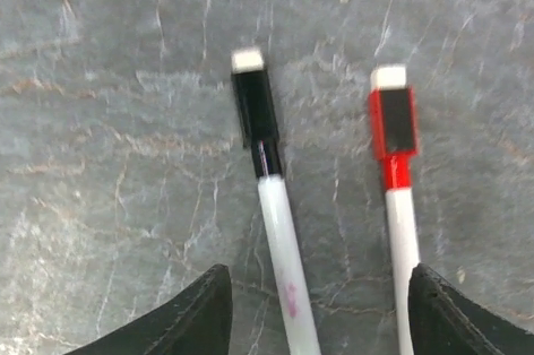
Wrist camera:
How far are you from the red-capped pen at [401, 228]? Measure from the fingertips.
[1] 0.035 metres
[2] 0.018 metres
[3] 0.009 metres
[1]

Sideways distance, fingertips to the red cap at [395, 127]?
[1] right 0.024 metres
[2] left 0.024 metres
[1]

From the wrist camera view, is the black-capped pen at [285, 274] on the gripper's left side?
[1] Yes
[2] No
[1]

Would you say the fitted black cap at [255, 109] is left or right of the gripper?
[1] right
[2] left
[2]

By how much should the gripper move forward to bring its tips level with the red cap at [395, 127]?
[1] 0.026 metres
[2] 0.045 metres
[2]

